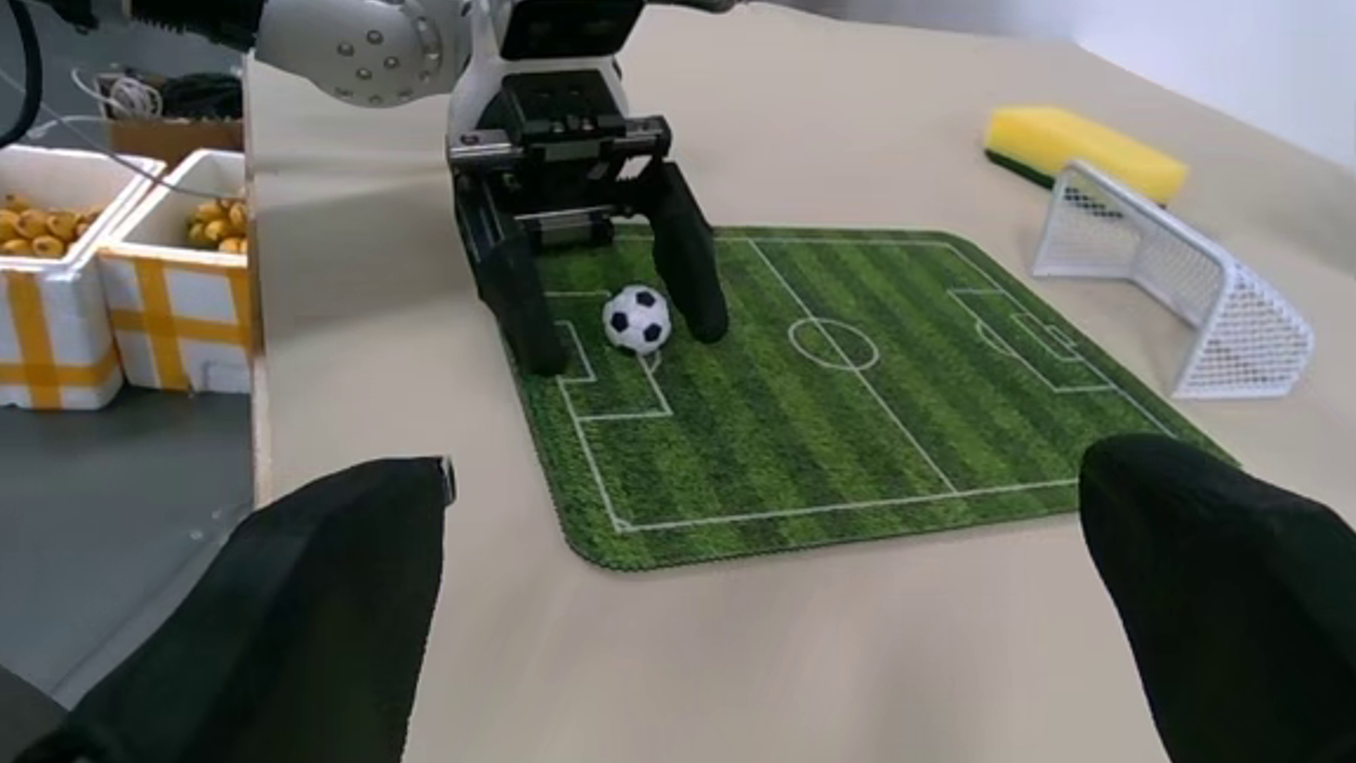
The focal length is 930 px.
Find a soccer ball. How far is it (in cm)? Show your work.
Location: (639, 323)
Edge pixels: (636, 286), (636, 354)
Size in the image = 354 - 286 = 68 px
True size ≈ 2.3 cm
Depth = focal length × true size / size in the image = 930 × 2.3 / 68 = 31.5 cm
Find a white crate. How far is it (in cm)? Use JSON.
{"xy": [52, 340], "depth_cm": 127.2}
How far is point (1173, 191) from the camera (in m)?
0.573
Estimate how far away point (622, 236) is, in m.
0.389
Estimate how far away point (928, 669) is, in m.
0.223
